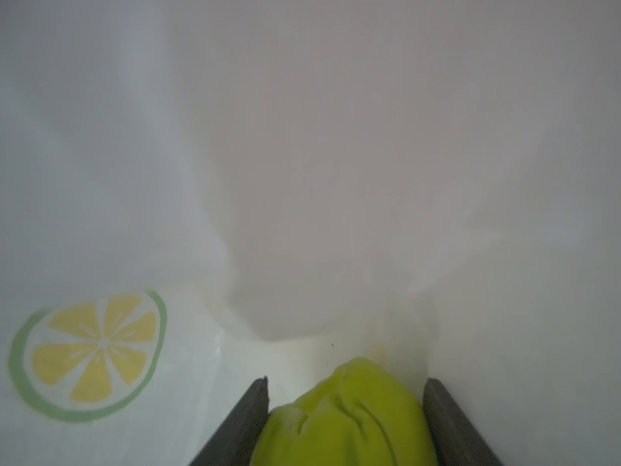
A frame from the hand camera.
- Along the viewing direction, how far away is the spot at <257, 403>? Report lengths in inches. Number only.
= 3.2
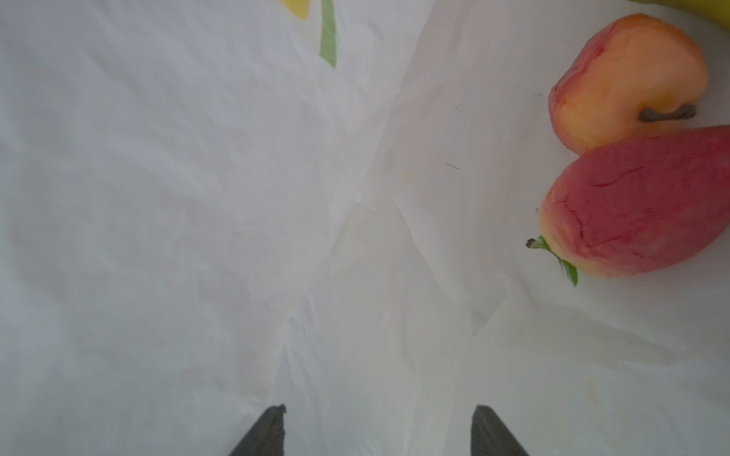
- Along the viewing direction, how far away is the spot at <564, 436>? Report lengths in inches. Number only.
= 6.3
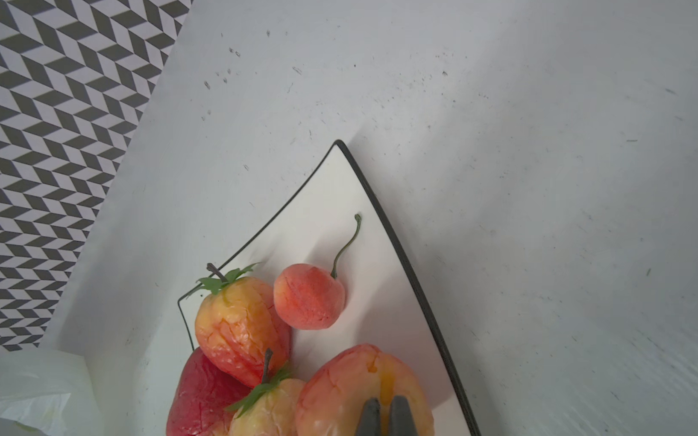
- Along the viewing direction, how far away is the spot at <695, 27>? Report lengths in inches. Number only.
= 4.4
